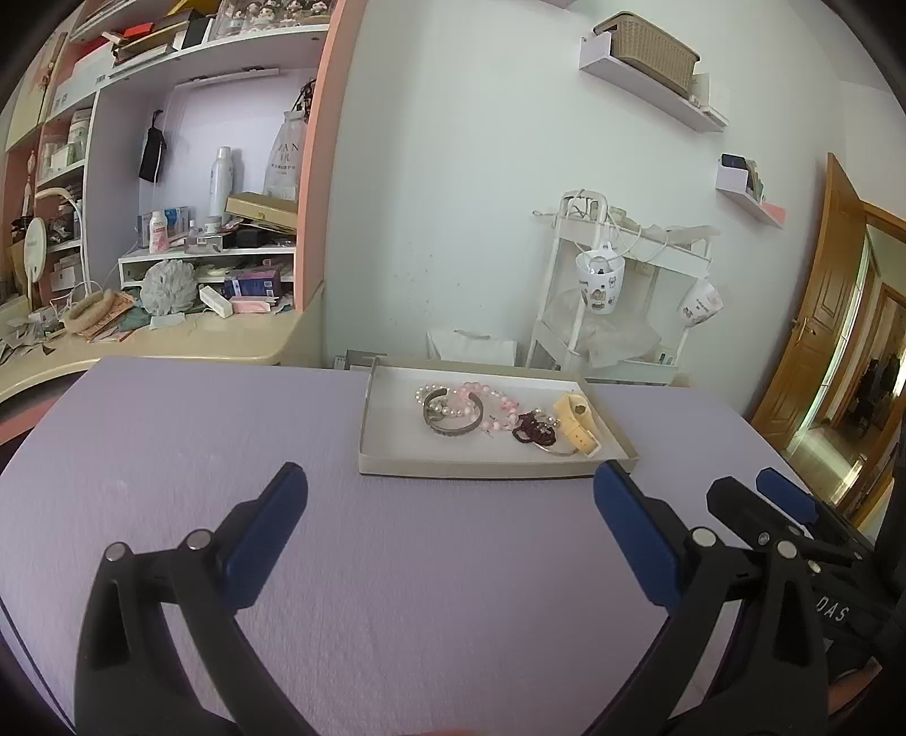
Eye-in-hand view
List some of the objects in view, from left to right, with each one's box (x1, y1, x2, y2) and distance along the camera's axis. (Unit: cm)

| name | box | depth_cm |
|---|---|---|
| purple box | [223, 266, 282, 298] | 57.9 |
| shallow white box | [358, 357, 638, 480] | 34.9 |
| white pearl bracelet | [416, 384, 479, 419] | 41.5 |
| pink bead bracelet | [447, 382, 519, 431] | 41.2 |
| white rolling cart | [525, 190, 711, 385] | 69.3 |
| yellow watch | [554, 393, 601, 456] | 41.5 |
| white hanging bucket | [576, 246, 625, 314] | 58.4 |
| white hanging bucket | [678, 279, 724, 327] | 66.0 |

